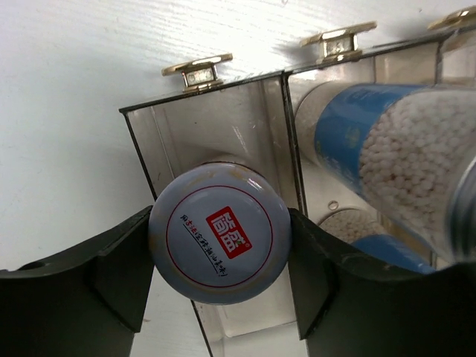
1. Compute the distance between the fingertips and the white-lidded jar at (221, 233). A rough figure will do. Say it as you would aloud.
one inch
